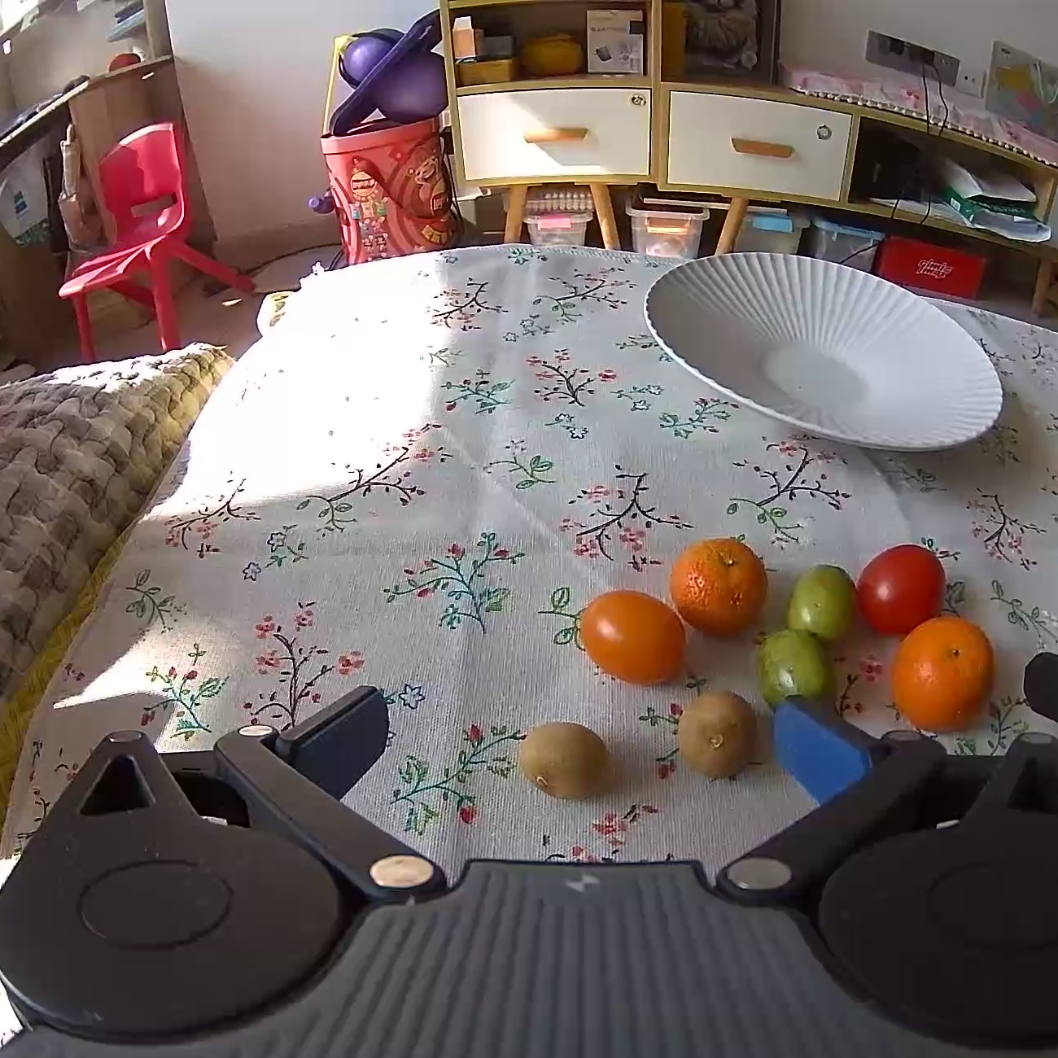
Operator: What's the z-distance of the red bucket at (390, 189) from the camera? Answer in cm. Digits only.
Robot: 98.7
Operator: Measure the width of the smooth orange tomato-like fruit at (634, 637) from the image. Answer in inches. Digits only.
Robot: 1.4
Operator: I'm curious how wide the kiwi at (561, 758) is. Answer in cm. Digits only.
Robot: 2.7
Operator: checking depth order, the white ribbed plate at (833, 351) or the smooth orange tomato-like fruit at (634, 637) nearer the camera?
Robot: smooth orange tomato-like fruit
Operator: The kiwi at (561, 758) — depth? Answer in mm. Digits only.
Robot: 172
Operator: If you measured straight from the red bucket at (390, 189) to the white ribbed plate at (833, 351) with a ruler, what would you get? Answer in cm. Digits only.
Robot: 102.7
